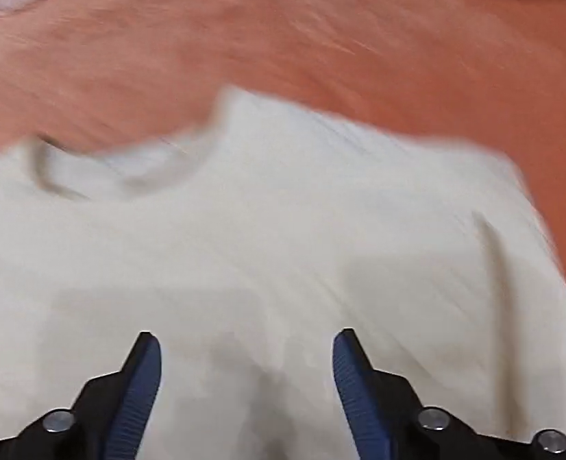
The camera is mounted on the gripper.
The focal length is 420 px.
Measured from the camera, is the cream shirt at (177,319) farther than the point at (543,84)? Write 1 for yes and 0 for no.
0
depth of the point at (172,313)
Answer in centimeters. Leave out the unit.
20.4
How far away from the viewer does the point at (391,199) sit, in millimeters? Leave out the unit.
239
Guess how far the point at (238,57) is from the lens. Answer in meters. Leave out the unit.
0.436
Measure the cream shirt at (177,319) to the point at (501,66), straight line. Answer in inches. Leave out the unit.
17.1
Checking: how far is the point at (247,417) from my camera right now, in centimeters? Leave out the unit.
16.6
